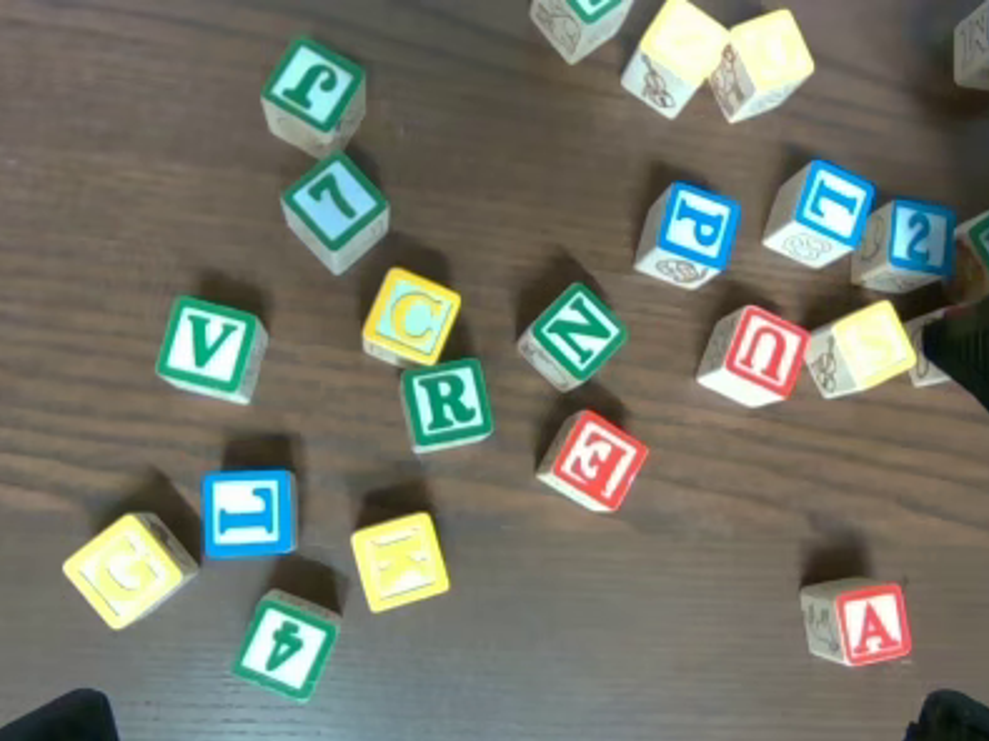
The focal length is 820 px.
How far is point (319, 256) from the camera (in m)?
0.327
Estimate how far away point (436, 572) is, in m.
0.302
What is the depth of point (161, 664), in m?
0.312
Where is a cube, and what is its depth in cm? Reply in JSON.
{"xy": [827, 199], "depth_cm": 33.8}
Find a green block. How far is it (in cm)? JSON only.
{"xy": [441, 389], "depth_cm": 30.7}
